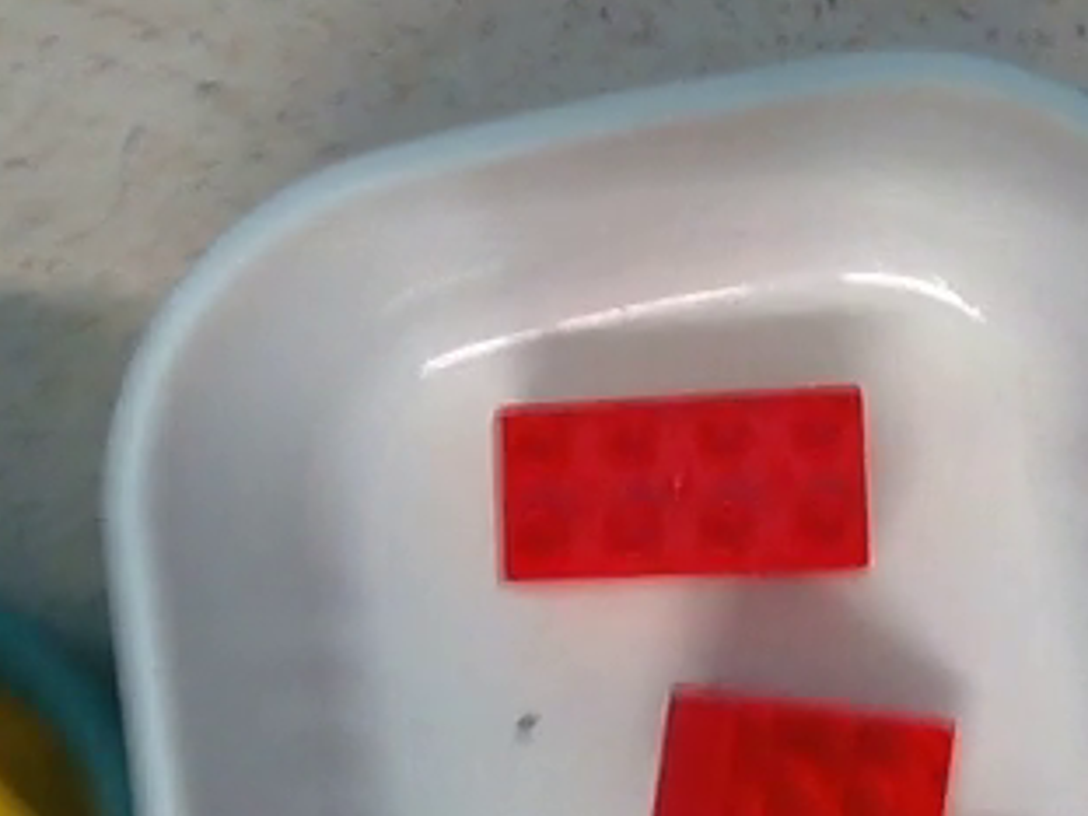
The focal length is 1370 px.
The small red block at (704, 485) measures 3.1 cm across.
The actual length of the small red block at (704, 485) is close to 6.3 cm.
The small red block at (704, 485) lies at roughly 23.6 cm from the camera.
